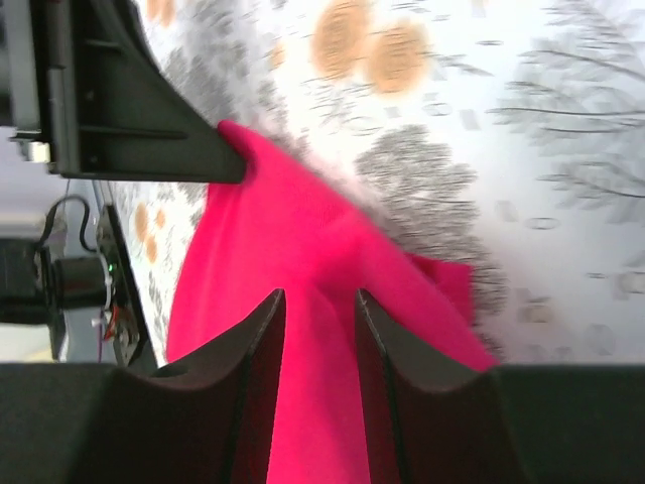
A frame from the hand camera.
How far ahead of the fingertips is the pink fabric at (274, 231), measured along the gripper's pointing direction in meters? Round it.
0.06 m

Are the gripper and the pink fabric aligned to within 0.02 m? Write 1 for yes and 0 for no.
0

